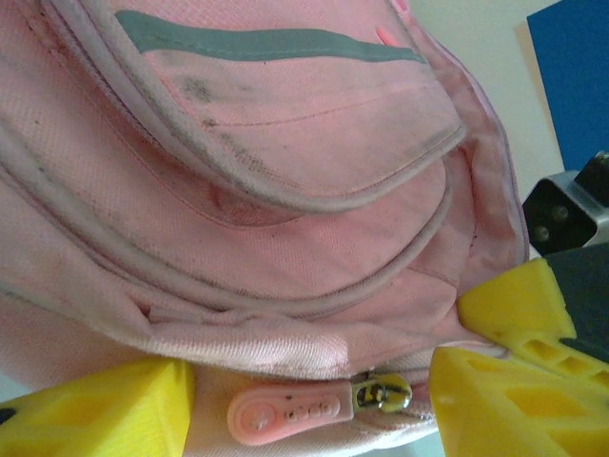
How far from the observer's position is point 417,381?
110 millimetres

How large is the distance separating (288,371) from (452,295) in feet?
0.338

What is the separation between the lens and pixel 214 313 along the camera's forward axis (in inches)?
3.34

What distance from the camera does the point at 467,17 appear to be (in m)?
0.506

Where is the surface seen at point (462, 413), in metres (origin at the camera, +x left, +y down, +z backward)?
(-0.032, 0.038, -0.075)

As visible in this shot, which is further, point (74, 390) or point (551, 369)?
point (551, 369)

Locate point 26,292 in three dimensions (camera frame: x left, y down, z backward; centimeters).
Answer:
(5.3, 1.3, -7.0)

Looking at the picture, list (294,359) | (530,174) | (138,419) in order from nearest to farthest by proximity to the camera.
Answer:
(138,419) < (294,359) < (530,174)

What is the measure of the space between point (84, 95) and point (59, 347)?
0.057 meters

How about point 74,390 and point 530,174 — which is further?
point 530,174

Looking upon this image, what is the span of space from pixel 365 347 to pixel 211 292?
44 millimetres

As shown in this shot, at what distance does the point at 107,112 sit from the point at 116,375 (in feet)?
0.195

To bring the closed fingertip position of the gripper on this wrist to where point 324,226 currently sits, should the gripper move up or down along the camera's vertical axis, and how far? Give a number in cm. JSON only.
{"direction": "up", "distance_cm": 3.5}

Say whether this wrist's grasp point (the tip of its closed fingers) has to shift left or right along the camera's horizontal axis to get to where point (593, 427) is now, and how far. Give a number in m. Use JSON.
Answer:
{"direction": "right", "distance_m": 0.043}

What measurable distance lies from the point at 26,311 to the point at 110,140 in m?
0.041

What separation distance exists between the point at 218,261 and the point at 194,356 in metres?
0.023

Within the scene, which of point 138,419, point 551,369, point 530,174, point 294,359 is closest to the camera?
point 138,419

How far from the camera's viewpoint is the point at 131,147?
0.087 m

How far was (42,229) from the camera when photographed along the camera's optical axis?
0.070 m

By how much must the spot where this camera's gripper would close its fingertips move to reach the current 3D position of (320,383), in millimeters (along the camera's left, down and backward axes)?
(-2, 5, 0)

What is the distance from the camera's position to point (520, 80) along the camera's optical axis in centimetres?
48.6

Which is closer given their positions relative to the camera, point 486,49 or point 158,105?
point 158,105

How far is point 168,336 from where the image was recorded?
0.075 meters

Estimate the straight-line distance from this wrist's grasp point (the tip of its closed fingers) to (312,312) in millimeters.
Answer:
16

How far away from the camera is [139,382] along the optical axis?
0.073m

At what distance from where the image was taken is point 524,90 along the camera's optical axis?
19.11 inches

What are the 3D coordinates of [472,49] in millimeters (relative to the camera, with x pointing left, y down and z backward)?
(-230, -243, -510)
